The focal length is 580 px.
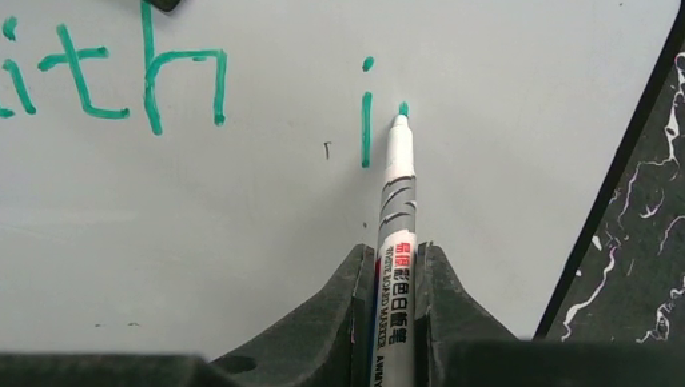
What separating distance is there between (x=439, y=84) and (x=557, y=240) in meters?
0.09

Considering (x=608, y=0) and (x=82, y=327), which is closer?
(x=608, y=0)

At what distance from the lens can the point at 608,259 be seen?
0.33 meters

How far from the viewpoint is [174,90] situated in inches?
7.35

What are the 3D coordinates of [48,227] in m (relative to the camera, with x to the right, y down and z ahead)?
(-0.102, 0.012, 0.219)

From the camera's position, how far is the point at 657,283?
1.079 feet

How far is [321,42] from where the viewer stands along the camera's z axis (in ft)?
0.58

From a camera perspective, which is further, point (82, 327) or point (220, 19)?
point (82, 327)

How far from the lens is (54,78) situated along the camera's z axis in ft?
0.61

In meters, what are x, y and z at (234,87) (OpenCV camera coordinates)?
(-0.033, -0.033, 0.185)

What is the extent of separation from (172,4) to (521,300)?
0.570ft

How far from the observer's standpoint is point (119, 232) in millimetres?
219

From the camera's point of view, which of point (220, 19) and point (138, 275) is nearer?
point (220, 19)

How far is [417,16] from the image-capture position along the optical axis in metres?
0.17

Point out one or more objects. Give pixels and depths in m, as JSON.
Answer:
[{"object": "grey marker", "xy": [395, 304], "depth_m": 0.128}]

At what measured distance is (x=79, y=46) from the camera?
0.18 m

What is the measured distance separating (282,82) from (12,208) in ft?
0.35

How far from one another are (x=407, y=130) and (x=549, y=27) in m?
0.05
